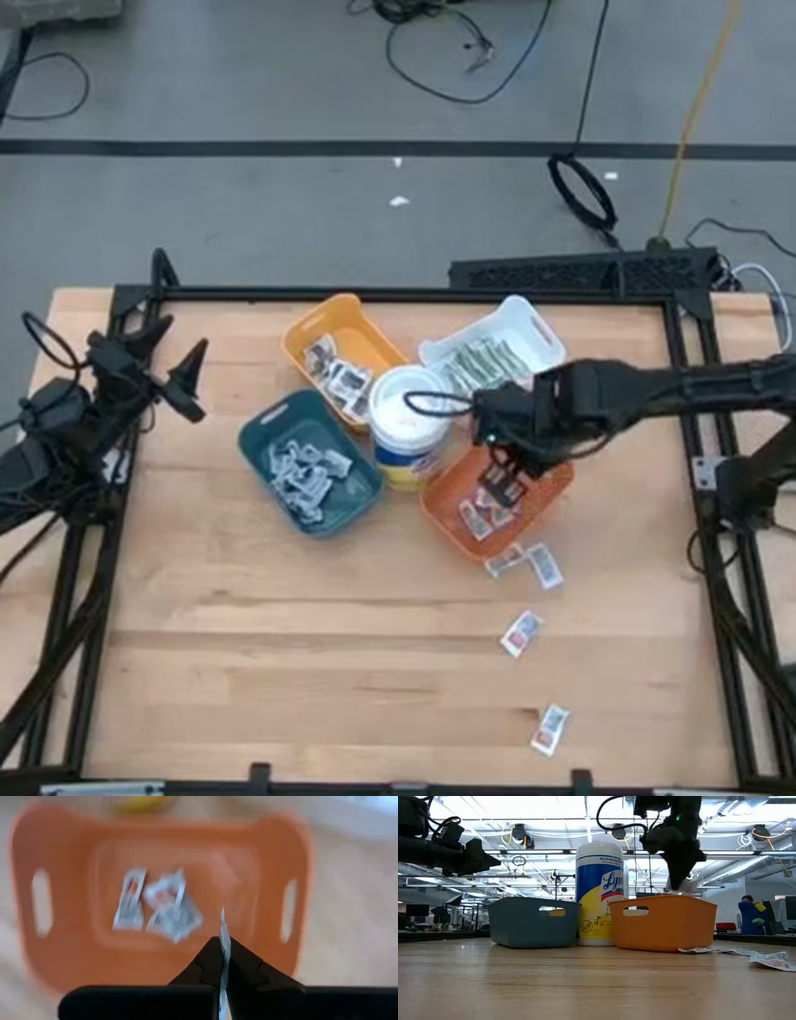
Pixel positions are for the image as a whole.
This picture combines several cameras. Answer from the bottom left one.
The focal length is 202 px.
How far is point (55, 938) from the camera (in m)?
0.170
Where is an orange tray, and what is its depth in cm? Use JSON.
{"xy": [62, 951], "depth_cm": 17.6}
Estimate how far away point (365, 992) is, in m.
0.034
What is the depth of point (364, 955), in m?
0.230
